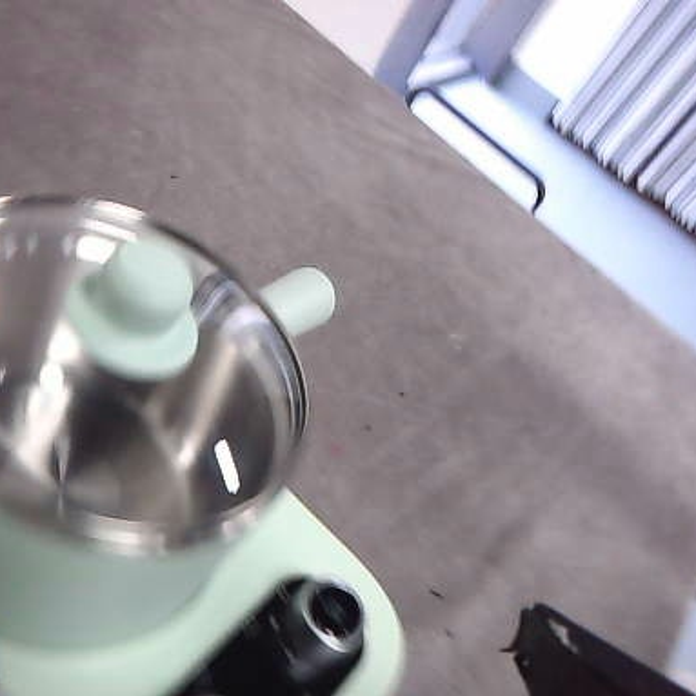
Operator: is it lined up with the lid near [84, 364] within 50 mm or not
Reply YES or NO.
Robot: NO
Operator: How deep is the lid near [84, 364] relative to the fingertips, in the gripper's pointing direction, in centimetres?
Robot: Approximately 17.2 cm
